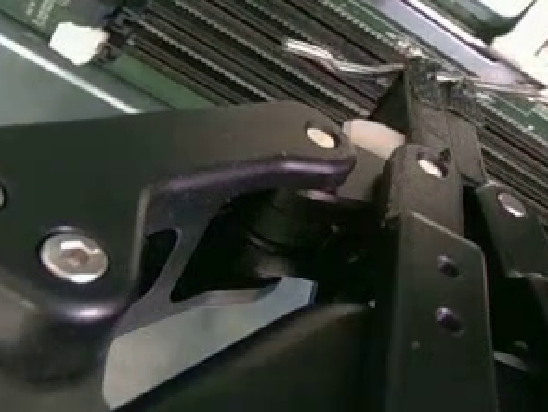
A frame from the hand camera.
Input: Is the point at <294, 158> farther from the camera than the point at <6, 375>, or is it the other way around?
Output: point at <294, 158>
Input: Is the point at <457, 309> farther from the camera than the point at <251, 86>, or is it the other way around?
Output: point at <251, 86>
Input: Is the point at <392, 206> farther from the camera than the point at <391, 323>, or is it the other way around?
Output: point at <392, 206>
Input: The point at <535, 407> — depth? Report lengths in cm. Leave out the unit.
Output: 8.4
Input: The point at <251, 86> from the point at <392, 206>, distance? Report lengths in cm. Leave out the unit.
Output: 9.1
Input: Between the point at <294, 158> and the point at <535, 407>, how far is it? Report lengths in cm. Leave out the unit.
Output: 4.5
